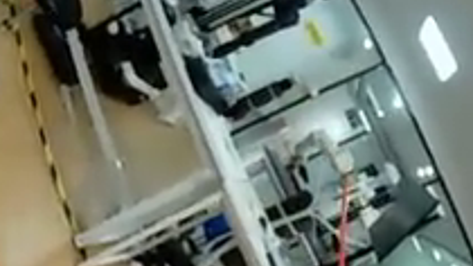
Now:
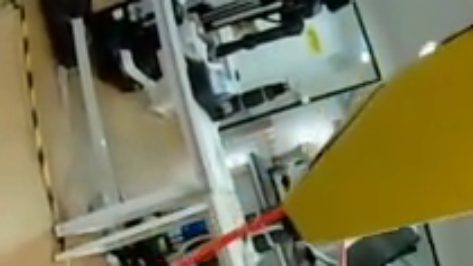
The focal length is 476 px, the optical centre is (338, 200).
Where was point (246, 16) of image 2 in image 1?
[240, 14]
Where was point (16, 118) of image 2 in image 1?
[24, 136]
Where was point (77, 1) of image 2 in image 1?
[68, 14]
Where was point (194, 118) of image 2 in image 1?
[198, 111]
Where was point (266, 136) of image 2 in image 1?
[281, 136]
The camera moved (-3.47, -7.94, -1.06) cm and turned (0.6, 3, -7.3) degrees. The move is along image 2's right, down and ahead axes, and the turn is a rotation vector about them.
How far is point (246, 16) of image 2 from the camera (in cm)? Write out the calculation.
In image 1: (240, 14)
Lens distortion: too large to triangulate
Estimated depth ≈ 293.9 cm
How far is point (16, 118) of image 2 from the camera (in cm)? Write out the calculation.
In image 1: (24, 136)
Lens distortion: too large to triangulate
Estimated depth ≈ 162.5 cm
